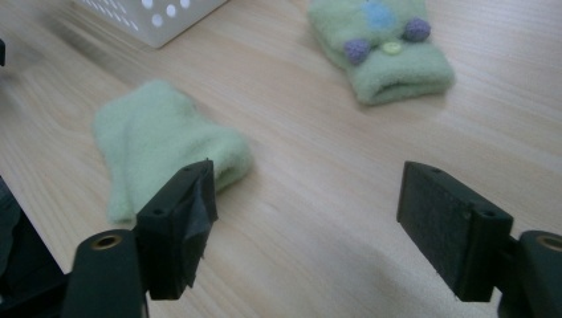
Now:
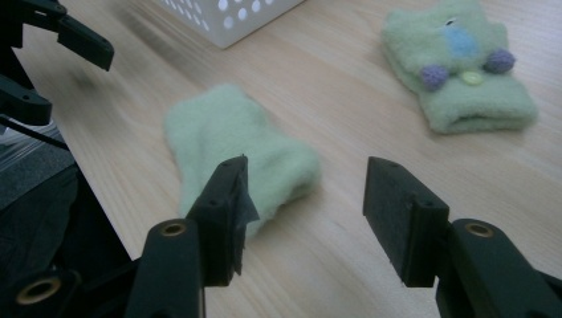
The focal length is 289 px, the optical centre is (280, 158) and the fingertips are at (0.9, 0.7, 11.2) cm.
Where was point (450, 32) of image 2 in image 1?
[367, 6]
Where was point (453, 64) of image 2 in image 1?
[373, 36]
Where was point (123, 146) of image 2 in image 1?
[55, 157]
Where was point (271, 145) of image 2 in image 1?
[194, 133]
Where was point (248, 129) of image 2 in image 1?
[171, 120]
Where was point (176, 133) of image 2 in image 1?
[104, 134]
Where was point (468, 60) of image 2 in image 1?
[386, 31]
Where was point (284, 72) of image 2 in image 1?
[218, 64]
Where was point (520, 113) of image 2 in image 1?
[437, 76]
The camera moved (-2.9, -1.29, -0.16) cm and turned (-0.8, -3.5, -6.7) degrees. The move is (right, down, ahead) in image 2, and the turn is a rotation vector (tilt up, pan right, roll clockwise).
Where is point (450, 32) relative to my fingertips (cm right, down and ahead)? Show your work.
In image 1: (367, 6)
Lens distortion: small
With the camera's turn undone = (367, 6) rotated by (0.8, 3.5, 6.7) degrees = (405, 10)
Shift in x = 405 - 450 = -45 px
Pixels from centre = 405 - 280 = 125 px
Depth = (focal length * move right - pixels from centre * move ahead) / shift = (289 * (-2.9) - 125 * (-0.16)) / (-45) = (-838.1 - (-20)) / (-45) = -818.1 / (-45) = 18.2 cm
Right of the camera = (x - centre x) * depth / focal length = (450 - 280) * 18.2 / 289 = 10.7 cm
Down from the camera = (y - centre y) * depth / focal length = (32 - 158) * 18.2 / 289 = -7.9 cm
Offset = (right, down, depth) - fingertips = (10.7, -7.9, 18.2) - (0.9, 0.7, 11.2) = (9.8, -8.6, 7.0) cm
Would closing now pinch that exact spot? no
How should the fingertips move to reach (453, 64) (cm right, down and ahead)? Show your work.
In image 1: (373, 36)
Lens distortion: small
With the camera's turn undone = (373, 36) rotated by (0.8, 3.5, 6.7) degrees = (408, 41)
Shift in x = 408 - 453 = -45 px
Pixels from centre = 408 - 280 = 128 px
Depth = (focal length * move right - pixels from centre * move ahead) / shift = (289 * (-2.9) - 128 * (-0.16)) / (-45) = (-838.1 - (-20.48)) / (-45) = -817.62 / (-45) = 18.2 cm
Right of the camera = (x - centre x) * depth / focal length = (453 - 280) * 18.2 / 289 = 10.9 cm
Down from the camera = (y - centre y) * depth / focal length = (64 - 158) * 18.2 / 289 = -5.9 cm
Offset = (right, down, depth) - fingertips = (10.9, -5.9, 18.2) - (0.9, 0.7, 11.2) = (10.0, -6.6, 7.0) cm
Would closing now pinch that exact spot? no
